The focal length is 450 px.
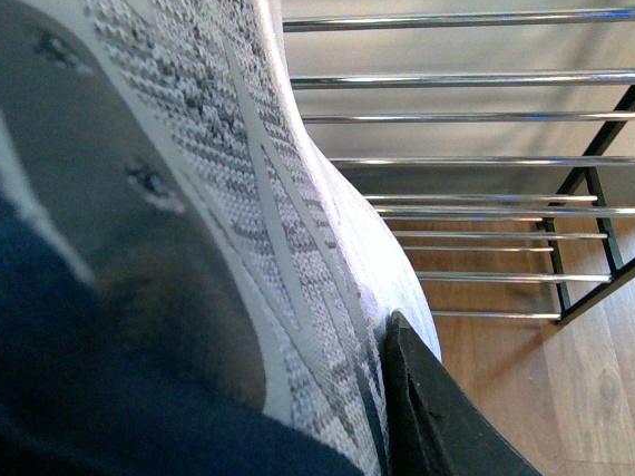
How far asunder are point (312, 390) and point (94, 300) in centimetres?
3.2

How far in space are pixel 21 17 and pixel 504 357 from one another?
26.23 inches

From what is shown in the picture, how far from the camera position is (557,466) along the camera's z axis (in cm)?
55.2

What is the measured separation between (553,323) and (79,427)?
27.30 inches

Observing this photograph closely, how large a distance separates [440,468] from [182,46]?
0.070 metres

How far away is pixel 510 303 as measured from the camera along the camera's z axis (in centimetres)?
64.3

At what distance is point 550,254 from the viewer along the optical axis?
0.653 metres

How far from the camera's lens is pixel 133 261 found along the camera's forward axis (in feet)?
0.159

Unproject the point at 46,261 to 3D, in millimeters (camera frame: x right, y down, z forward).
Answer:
(-26, 2, 43)

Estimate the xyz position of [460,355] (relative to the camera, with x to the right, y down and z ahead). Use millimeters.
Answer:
(202, 165, 623)

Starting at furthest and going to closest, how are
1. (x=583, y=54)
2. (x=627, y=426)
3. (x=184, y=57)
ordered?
(x=627, y=426) → (x=583, y=54) → (x=184, y=57)

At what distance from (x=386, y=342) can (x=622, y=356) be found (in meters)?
0.669

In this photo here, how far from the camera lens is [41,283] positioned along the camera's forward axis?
0.141ft

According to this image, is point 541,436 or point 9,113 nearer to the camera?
point 9,113

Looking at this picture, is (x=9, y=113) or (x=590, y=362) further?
(x=590, y=362)

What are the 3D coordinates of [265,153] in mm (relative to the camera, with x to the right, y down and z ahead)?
(-9, -14, 76)

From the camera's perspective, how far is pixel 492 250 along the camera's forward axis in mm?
665

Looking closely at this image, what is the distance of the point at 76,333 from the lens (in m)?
0.044

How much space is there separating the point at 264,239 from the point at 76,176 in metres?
0.027

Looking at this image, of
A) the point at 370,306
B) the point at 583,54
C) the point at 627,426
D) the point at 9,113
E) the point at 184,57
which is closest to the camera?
the point at 9,113

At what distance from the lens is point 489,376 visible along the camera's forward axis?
1.990 ft

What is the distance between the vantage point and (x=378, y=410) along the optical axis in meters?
0.074

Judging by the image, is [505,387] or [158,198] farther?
[505,387]
